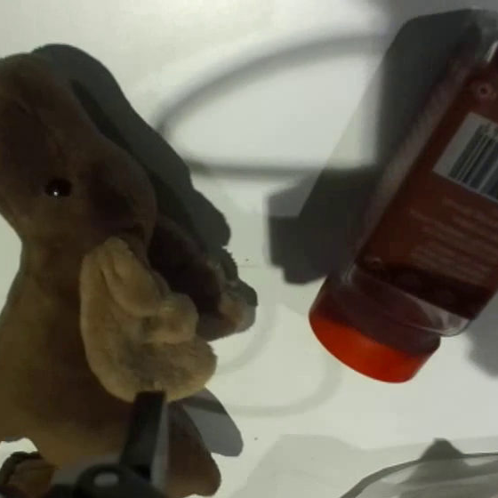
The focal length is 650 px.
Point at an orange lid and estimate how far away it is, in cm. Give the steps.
Pixel: (390, 365)
Opposite edges: (309, 317), (422, 364)
Size in pixels = sqrt((422 - 309)^2 + (364 - 317)^2) = 122 px
Actual size ≈ 4.0 cm
Distance from the camera = focal length * actual size / size in pixels = 650 * 4.0 / 122 = 21.3 cm
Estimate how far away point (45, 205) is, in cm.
19.9
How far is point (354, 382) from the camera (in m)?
0.275
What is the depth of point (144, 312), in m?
0.204
